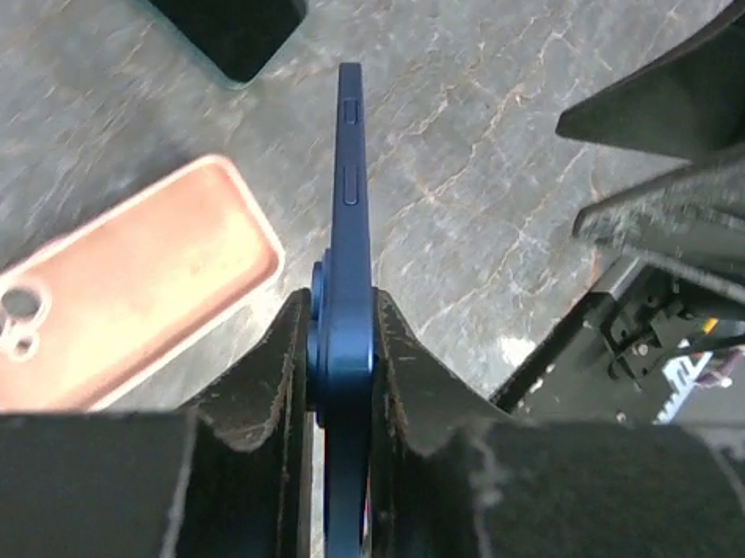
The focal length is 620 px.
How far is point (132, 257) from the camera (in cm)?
30.1
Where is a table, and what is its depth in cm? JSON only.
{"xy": [545, 38], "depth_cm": 44.2}
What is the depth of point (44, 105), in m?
0.286
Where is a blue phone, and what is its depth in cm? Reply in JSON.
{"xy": [348, 210], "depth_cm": 13.6}
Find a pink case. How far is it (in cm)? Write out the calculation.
Position in the image: (115, 290)
Edge pixels: (71, 232), (157, 370)
Size in pixels = sqrt((157 - 71)**2 + (370 - 232)**2) = 163 px
Real size ~ 7.8 cm
Depth = focal length * real size / size in pixels = 620 * 7.8 / 163 = 29.7 cm
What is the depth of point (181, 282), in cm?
31.2
